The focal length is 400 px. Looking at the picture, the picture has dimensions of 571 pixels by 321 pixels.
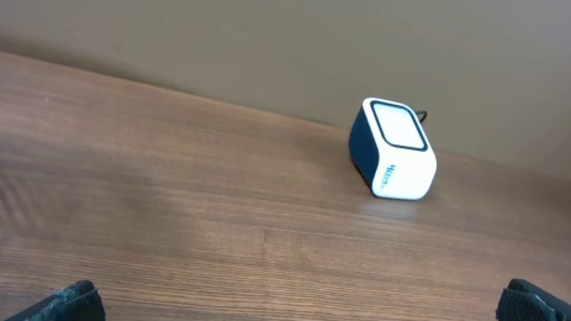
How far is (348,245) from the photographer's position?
40.8 cm

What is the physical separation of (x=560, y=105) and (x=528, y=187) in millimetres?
154

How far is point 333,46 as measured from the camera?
593 mm

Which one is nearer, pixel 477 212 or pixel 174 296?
pixel 174 296

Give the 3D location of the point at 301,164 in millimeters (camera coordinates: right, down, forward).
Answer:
(21, 6, 522)

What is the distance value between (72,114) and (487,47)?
59.2 centimetres

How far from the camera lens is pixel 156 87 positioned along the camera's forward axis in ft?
1.989

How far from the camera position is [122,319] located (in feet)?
0.899

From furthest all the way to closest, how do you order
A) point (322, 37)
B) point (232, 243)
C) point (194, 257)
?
point (322, 37) > point (232, 243) > point (194, 257)

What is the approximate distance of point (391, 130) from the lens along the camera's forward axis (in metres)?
0.513

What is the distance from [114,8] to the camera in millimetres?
545

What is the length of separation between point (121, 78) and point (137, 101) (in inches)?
3.26

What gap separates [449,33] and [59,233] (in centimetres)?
56.4

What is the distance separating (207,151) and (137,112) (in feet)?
0.362

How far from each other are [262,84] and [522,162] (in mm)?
514

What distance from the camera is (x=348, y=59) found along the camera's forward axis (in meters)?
0.606

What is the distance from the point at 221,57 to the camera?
59.2 centimetres

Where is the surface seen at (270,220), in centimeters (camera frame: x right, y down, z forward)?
(-1.4, 6.1, 40.7)

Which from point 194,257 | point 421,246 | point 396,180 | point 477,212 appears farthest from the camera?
point 477,212

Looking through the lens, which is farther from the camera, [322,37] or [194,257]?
[322,37]

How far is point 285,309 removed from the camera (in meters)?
0.318

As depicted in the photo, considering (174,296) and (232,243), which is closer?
(174,296)

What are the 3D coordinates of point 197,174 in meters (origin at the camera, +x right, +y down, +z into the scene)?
(-0.094, 0.015, 0.440)
